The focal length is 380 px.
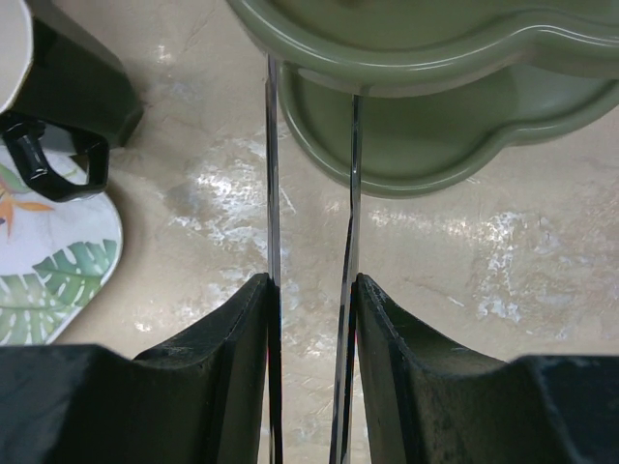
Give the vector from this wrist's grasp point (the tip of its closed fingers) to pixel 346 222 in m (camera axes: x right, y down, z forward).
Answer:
(0.022, -0.028, 0.116)

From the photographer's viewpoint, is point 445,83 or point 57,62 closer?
point 445,83

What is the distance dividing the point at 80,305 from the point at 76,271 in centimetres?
2.7

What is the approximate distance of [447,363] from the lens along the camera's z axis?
2.59 inches

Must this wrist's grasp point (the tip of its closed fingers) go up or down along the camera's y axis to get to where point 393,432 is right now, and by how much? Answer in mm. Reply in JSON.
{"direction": "down", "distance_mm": 22}

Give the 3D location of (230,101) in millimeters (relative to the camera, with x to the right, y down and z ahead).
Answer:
(-61, -97, 269)

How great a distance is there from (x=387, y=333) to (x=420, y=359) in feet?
0.063

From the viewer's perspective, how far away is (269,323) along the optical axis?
0.132m

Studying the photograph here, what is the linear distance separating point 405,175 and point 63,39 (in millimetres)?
202

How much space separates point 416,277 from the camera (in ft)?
0.862

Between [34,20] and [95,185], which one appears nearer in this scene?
[34,20]

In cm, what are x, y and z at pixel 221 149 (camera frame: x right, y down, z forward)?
(-6.8, -6.3, 27.1)

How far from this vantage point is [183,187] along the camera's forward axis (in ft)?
0.901

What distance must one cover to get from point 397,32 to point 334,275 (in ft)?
0.564

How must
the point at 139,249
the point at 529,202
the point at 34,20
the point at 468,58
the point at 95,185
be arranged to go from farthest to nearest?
the point at 139,249
the point at 529,202
the point at 95,185
the point at 34,20
the point at 468,58

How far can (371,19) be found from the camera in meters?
0.125

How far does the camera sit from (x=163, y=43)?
27.2cm

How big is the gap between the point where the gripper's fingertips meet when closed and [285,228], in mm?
124

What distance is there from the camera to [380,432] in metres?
0.093

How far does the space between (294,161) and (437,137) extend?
9.8 cm

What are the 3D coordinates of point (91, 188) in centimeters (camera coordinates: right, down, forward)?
(-12.1, -2.6, 20.3)

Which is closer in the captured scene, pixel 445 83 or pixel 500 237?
pixel 445 83

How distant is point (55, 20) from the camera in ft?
0.598

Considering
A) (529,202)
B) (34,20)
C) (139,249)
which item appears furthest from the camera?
(139,249)

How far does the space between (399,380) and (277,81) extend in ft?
0.782

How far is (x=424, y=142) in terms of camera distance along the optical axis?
0.822 ft

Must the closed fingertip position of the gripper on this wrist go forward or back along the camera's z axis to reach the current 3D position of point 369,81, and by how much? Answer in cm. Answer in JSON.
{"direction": "back", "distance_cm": 2.4}
